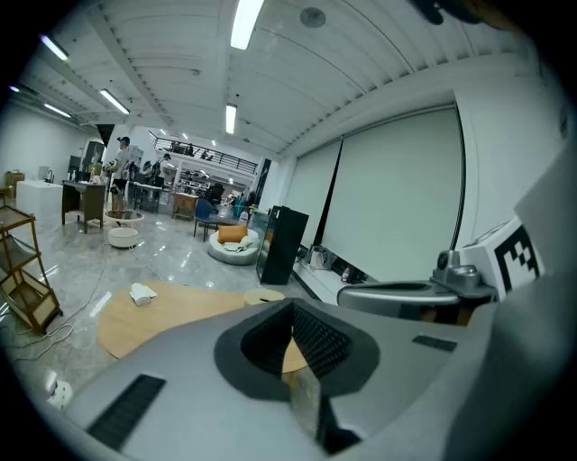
Along the camera's viewing axis, the spot at (278,243) is 1.6 m out.
Between the spot at (342,164) and the spot at (196,278), the greater distance from the camera belongs to the spot at (342,164).
Along the camera's viewing axis, the spot at (274,114) is 2.3 m out.
When the spot at (280,253) and the spot at (253,164) are compared by distance to the camera, the closer is the spot at (280,253).
